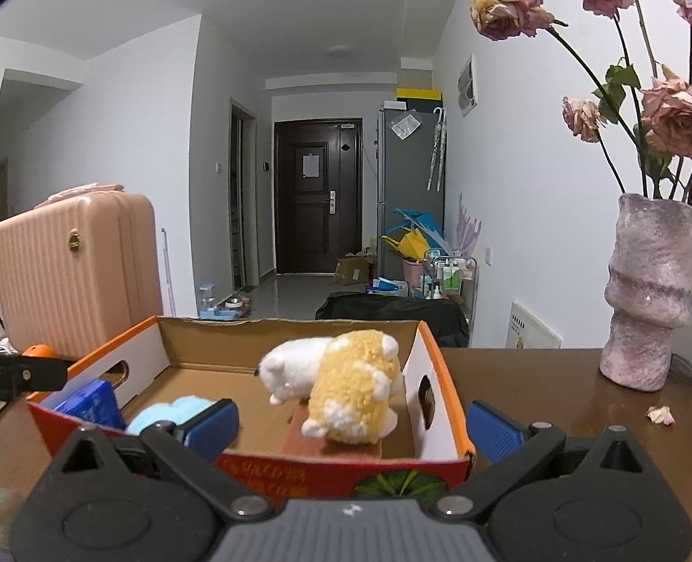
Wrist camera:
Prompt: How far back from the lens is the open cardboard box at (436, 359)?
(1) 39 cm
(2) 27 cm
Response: 2

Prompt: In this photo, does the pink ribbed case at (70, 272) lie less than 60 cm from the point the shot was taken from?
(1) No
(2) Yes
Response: 2

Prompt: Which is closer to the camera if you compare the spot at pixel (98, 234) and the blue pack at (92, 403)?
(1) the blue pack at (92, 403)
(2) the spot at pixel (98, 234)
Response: 1

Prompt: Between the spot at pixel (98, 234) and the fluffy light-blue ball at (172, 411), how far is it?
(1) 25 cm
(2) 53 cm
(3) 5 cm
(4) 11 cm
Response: 1

